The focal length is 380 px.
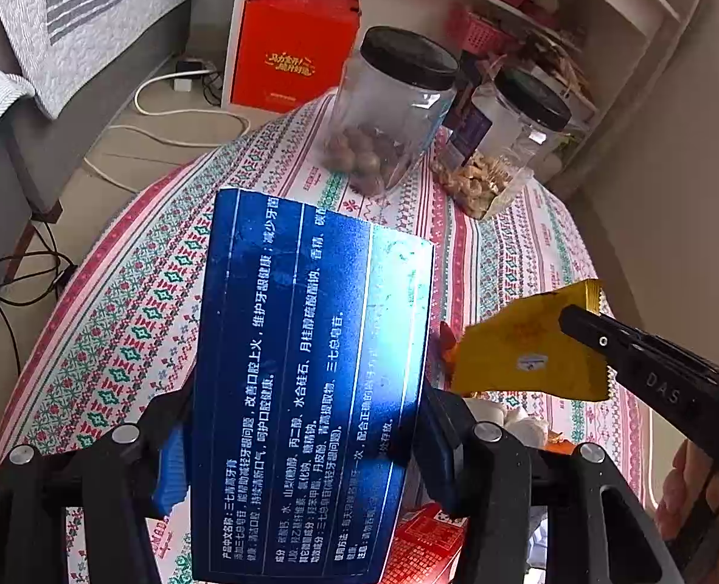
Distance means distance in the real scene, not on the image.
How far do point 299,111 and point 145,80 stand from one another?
576mm

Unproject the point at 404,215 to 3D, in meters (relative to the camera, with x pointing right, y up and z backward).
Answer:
(0.048, 0.080, -0.386)

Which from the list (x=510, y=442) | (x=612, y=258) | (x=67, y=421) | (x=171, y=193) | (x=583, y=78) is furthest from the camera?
(x=612, y=258)

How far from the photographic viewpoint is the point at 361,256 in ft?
0.32

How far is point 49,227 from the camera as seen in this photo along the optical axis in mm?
485

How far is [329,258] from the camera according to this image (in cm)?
9.2

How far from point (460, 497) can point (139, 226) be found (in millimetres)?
312

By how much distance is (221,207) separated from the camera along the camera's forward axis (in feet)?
0.27

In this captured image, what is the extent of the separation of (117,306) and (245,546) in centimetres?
22.3

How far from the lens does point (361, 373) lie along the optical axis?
95 millimetres

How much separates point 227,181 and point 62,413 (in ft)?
0.87

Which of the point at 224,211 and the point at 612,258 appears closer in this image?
the point at 224,211

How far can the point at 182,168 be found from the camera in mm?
344

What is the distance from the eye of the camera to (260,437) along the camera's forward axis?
8.6 centimetres

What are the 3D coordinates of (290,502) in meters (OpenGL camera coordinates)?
(-0.016, -0.056, -0.087)

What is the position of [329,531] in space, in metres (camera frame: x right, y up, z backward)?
(-0.006, -0.068, -0.090)

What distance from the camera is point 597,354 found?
0.19 meters

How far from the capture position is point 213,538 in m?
0.08

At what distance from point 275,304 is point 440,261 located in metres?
0.31

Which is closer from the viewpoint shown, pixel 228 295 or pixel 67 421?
pixel 228 295

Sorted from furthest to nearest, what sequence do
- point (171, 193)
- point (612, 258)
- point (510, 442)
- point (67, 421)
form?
point (612, 258), point (171, 193), point (67, 421), point (510, 442)

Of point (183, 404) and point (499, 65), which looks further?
point (499, 65)

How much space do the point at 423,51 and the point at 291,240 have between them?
29.5 cm
